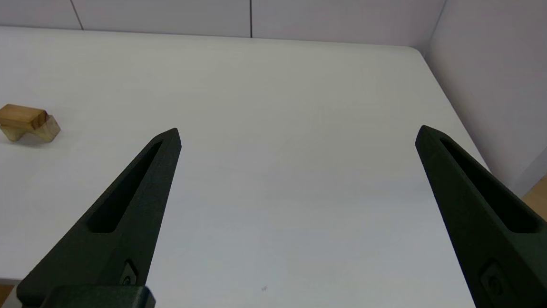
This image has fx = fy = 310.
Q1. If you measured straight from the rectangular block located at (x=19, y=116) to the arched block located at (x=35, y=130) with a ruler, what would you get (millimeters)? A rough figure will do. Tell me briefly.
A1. Roughly 27 millimeters in a straight line.

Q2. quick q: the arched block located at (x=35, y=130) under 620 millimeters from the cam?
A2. yes

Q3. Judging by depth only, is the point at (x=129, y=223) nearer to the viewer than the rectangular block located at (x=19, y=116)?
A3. yes

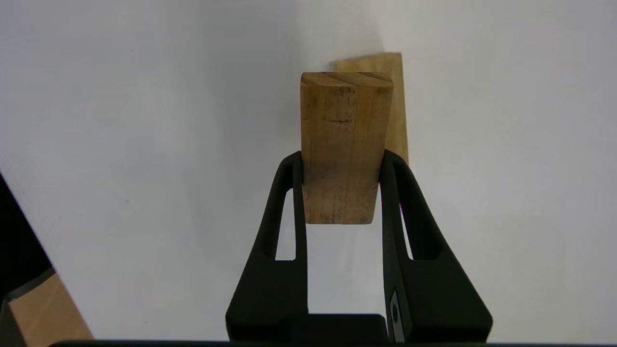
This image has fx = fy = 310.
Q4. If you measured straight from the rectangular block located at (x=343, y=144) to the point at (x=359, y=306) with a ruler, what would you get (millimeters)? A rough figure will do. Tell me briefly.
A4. Roughly 203 millimeters in a straight line.

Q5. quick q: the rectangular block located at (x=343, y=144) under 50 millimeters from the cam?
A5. no

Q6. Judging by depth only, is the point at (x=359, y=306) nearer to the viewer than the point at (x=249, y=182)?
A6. no

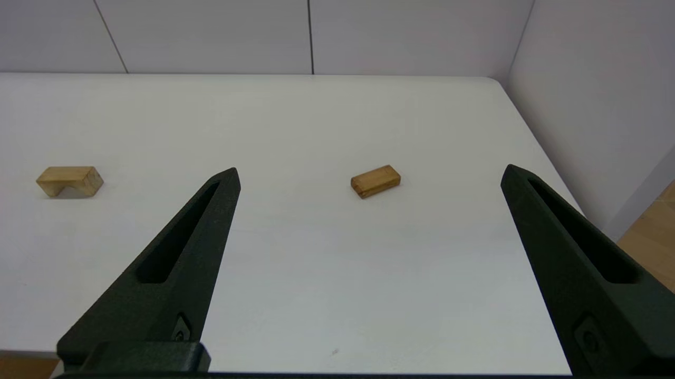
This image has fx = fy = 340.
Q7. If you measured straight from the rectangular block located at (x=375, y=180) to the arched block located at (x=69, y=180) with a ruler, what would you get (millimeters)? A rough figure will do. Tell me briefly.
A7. Roughly 385 millimeters in a straight line.

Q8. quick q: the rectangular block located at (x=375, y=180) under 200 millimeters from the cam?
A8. no

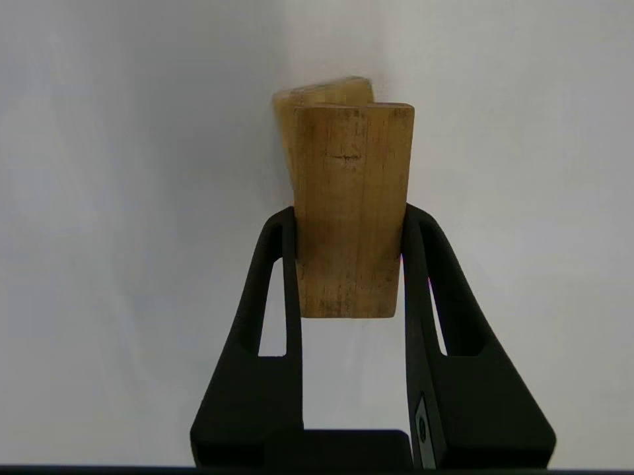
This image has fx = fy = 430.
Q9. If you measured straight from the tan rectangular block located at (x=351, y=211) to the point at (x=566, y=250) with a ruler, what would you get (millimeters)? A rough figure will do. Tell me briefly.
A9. Roughly 176 millimeters in a straight line.

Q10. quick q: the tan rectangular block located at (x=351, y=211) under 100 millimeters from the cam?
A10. no

